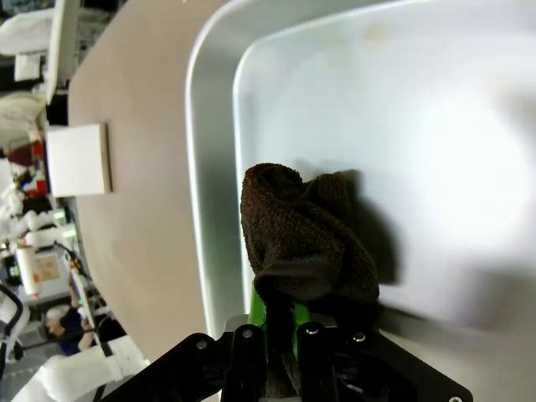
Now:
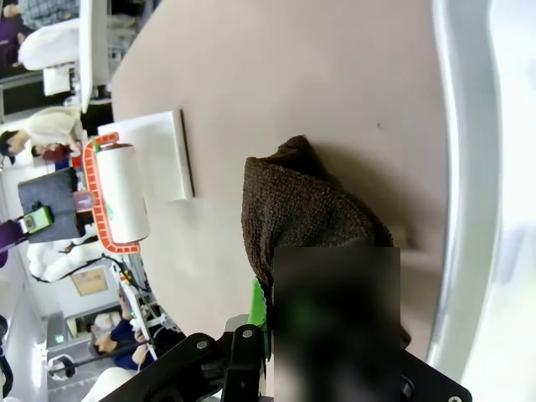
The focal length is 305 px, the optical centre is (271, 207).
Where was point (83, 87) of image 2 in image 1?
[49, 80]
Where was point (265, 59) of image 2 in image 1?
[143, 99]
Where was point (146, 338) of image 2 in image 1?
[92, 327]
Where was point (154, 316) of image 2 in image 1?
[100, 306]
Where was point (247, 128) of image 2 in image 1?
[134, 145]
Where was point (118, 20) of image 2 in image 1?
[93, 13]
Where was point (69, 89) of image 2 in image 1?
[39, 76]
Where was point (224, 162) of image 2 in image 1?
[125, 167]
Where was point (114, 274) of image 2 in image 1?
[65, 262]
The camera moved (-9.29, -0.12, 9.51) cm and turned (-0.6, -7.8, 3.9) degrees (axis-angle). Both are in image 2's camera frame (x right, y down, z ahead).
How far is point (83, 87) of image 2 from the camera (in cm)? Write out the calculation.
Same point in image 1: (49, 80)
Lens distortion: too large to triangulate
Depth by eye ≈ 133.6 cm
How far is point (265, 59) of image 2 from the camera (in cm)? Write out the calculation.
Same point in image 1: (143, 99)
Lens distortion: too large to triangulate
Depth by eye ≈ 19.3 cm
